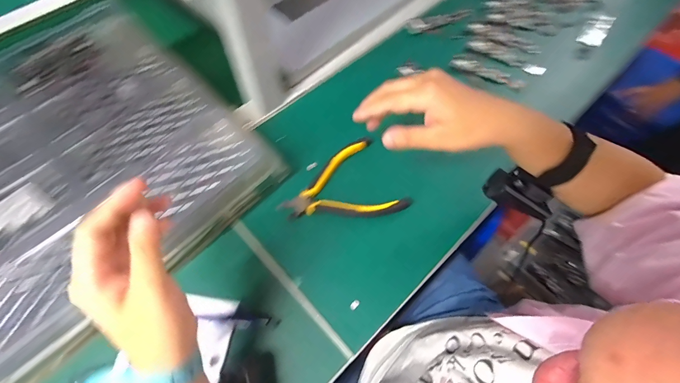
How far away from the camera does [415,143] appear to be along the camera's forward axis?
11.13 inches

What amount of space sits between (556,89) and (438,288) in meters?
0.370

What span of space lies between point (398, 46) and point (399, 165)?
0.836 feet

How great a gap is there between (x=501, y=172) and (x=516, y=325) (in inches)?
5.98

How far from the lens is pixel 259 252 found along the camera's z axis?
14.48 inches

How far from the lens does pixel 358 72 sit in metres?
0.550

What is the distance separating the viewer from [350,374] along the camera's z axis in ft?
1.510

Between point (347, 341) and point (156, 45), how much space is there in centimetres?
47.8

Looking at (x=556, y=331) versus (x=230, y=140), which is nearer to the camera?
(x=556, y=331)

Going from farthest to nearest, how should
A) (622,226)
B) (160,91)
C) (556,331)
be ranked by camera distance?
1. (160,91)
2. (622,226)
3. (556,331)

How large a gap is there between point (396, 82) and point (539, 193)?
0.600ft

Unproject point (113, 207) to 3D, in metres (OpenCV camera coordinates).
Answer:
(-0.154, 0.011, 0.217)

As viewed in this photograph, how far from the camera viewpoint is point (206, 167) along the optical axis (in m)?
0.364

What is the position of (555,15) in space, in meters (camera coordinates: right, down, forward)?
(0.384, -0.313, 0.569)

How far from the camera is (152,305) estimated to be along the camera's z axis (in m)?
0.201

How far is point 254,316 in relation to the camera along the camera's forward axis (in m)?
0.331

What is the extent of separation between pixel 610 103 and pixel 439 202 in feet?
2.464

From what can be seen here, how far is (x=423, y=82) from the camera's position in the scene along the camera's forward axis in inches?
10.57

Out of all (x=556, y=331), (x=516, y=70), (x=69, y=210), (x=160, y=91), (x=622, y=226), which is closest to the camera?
(x=556, y=331)

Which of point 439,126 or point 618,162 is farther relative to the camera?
point 618,162

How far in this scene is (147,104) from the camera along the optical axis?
40.5cm

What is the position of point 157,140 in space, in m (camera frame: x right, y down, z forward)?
(-0.218, -0.060, 0.381)

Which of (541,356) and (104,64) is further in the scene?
(104,64)
